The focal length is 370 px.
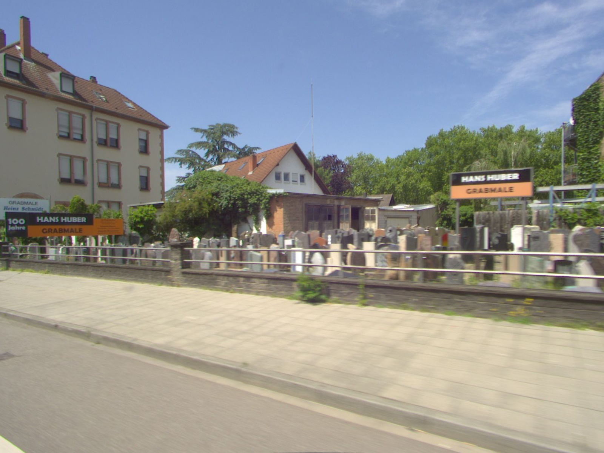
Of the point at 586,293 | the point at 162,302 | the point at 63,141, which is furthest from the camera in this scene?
the point at 63,141

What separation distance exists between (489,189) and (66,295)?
489 inches

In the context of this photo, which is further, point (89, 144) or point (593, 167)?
point (89, 144)

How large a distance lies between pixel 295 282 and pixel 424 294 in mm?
2424

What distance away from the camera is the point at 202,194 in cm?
2233

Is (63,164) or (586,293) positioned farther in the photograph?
(63,164)

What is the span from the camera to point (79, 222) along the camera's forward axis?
1763 cm

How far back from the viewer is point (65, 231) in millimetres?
17166

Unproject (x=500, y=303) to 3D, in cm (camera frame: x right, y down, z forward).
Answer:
(285, 106, 519)

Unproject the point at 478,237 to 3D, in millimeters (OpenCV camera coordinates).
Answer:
(6646, 390, 13703)

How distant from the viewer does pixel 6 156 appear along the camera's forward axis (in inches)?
1036

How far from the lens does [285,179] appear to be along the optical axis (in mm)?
47187

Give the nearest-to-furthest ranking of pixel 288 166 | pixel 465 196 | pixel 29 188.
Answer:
pixel 465 196, pixel 29 188, pixel 288 166

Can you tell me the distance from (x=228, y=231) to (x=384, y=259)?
628 inches

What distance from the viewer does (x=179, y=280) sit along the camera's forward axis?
9182 mm

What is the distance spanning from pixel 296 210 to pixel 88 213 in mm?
11063

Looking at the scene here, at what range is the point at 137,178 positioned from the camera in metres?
34.8

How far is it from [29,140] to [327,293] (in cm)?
2966

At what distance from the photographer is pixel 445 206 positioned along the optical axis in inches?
1773

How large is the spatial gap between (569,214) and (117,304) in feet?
55.9

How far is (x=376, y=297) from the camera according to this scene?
6.26 meters

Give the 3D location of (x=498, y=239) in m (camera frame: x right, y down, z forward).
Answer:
(8.94, 0.58, 16.54)
